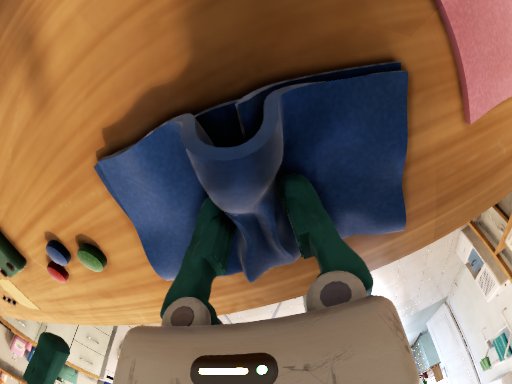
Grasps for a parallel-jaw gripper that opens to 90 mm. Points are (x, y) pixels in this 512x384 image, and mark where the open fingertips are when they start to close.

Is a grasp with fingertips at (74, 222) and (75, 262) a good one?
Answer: No

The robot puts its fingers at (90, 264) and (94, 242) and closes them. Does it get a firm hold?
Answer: Yes

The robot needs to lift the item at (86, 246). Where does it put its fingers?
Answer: [[92, 272], [98, 234]]

